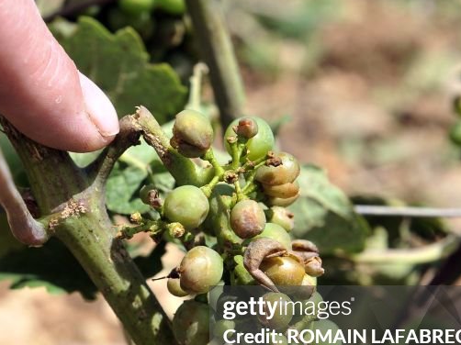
### Please report the distance between the lens and the grape stem at (128, 284).
1: 14.0 cm
2: 25.1 cm
3: 7.8 cm
4: 45.1 cm
2

### What's farther from the viewpoint: the green leaf at (123, 69) or the grape bunch at (255, 256)?
1: the grape bunch
2: the green leaf
2

